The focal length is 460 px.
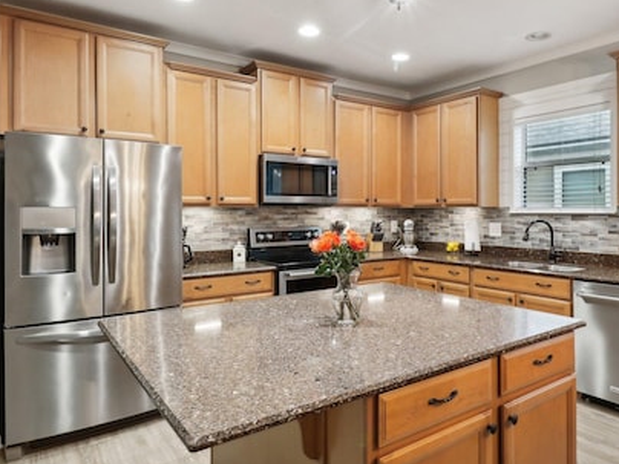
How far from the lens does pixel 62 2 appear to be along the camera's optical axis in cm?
310

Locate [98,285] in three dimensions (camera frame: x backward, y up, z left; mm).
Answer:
(-2979, -318, 1260)

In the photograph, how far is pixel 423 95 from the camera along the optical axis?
518cm

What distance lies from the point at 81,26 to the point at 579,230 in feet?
13.0

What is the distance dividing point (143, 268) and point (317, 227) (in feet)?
6.43

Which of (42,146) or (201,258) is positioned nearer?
(42,146)

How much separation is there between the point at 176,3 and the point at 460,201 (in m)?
2.90

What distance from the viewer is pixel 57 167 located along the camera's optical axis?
2824mm

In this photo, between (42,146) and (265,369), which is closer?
(265,369)

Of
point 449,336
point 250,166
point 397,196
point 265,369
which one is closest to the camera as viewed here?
point 265,369

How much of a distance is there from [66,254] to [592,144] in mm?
3935

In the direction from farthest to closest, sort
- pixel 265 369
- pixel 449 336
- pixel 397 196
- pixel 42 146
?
pixel 397 196 → pixel 42 146 → pixel 449 336 → pixel 265 369

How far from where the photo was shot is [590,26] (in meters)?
3.19

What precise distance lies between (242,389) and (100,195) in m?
2.11

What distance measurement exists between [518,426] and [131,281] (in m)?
2.38

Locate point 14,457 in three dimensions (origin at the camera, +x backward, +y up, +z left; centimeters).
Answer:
(-282, -124, 162)

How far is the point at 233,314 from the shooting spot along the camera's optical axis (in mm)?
2108

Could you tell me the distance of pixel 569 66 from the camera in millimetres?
3648

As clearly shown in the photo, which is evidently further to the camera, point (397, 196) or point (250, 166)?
point (397, 196)

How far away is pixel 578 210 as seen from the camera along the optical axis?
3.66m

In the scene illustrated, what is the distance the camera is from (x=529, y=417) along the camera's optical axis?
1.67m

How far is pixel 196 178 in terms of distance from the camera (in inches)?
147

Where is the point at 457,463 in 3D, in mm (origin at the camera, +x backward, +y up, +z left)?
(-1459, -727, -470)
